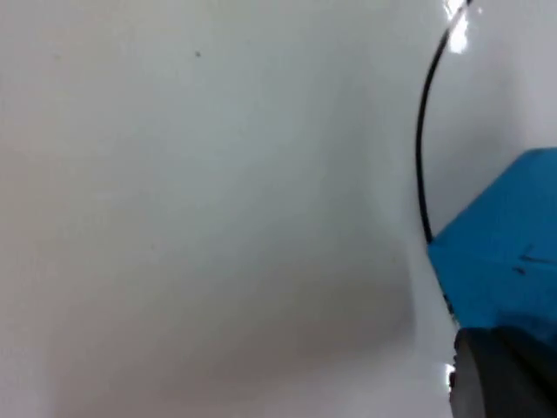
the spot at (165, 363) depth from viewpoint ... 0.11 m
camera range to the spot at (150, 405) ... 0.11 m
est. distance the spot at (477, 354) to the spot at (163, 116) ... 0.08 m
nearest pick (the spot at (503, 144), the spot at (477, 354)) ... the spot at (477, 354)
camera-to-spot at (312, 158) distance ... 0.13 m
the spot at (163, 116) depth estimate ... 0.11 m
